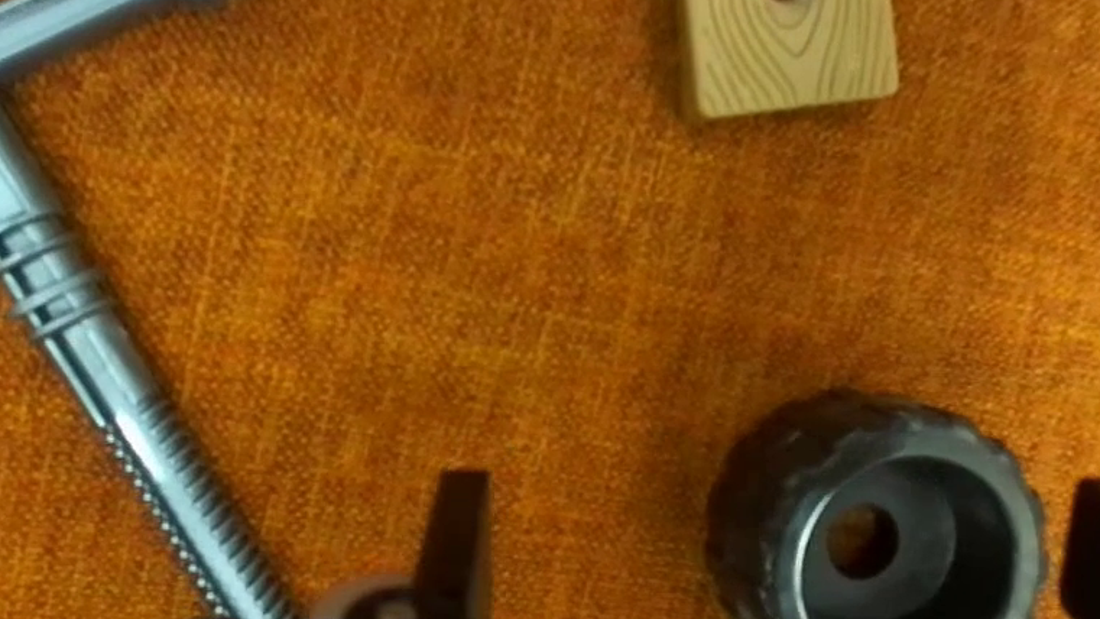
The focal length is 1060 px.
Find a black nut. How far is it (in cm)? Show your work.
Location: (872, 505)
Endpoints: (708, 507), (1034, 600)
Span in pixels = √((1034 - 708)² + (600 - 507)²) = 339 px
Real span ≈ 6.0 cm
Distance = focal length × real span / span in pixels = 1060 × 6.0 / 339 = 18.8 cm
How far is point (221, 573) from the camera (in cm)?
17.7
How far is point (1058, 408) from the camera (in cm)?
21.8
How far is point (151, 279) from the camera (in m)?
0.179
